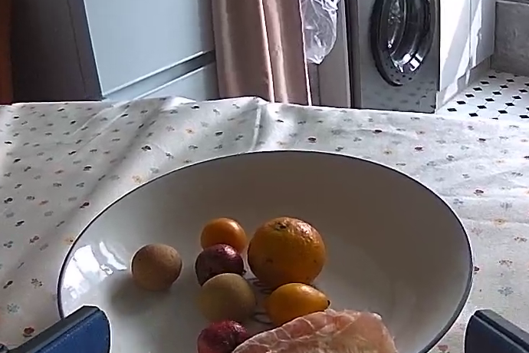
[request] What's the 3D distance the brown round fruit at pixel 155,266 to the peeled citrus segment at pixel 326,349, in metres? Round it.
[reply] approximately 0.11 metres
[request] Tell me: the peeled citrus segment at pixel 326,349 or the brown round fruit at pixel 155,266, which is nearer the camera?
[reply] the peeled citrus segment
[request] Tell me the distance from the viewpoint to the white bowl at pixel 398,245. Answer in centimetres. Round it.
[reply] approximately 31 centimetres
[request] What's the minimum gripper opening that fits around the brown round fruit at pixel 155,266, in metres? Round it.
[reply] approximately 0.03 metres
